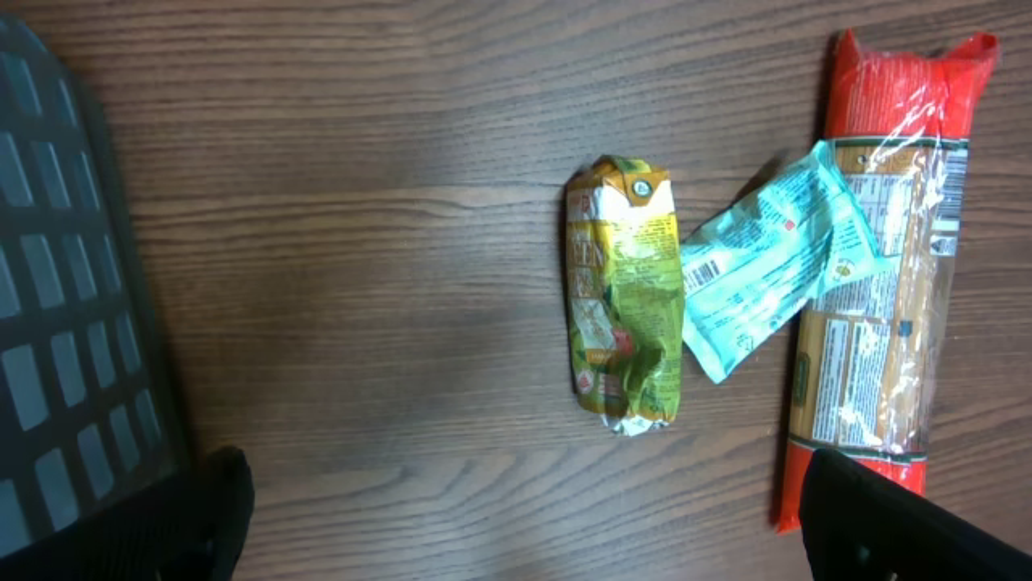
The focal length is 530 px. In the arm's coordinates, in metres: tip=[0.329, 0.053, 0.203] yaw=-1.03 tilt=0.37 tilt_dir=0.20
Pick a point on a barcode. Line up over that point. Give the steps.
Barcode: at (947, 215)
Where the gripper would land: (470, 310)
Gap right in the image ≈ 0.261 m
Gap up in the image ≈ 0.058 m
Image right, in the arm's axes = (cos(yaw), sin(yaw)) = (cos(-1.03), sin(-1.03)) = (0.515, -0.857)
Image up, in the arm's axes = (-sin(yaw), cos(yaw)) = (0.857, 0.515)
Move = gap right × image right + gap up × image up = 0.261 × (0.515, -0.857) + 0.058 × (0.857, 0.515) = (0.184, -0.194) m
Target = tip + move = (0.329, 0.053) + (0.184, -0.194) = (0.513, -0.141) m
Distance to move = √(0.184² + (-0.194)²) = 0.267 m
Lined up before moving (within 0.02 m)? 0.267 ≥ 0.02, so no
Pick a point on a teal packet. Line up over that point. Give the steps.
Teal packet: at (786, 247)
Where the gripper would land: (470, 310)
Gap right in the image ≈ 0.177 m
Gap up in the image ≈ 0.038 m
Image right, in the arm's axes = (cos(yaw), sin(yaw)) = (cos(-1.03), sin(-1.03)) = (0.515, -0.857)
Image up, in the arm's axes = (-sin(yaw), cos(yaw)) = (0.857, 0.515)
Move = gap right × image right + gap up × image up = 0.177 × (0.515, -0.857) + 0.038 × (0.857, 0.515) = (0.124, -0.132) m
Target = tip + move = (0.329, 0.053) + (0.124, -0.132) = (0.453, -0.079) m
Distance to move = √(0.124² + (-0.132)²) = 0.181 m
Lined up before moving (within 0.02 m)? 0.181 ≥ 0.02, so no
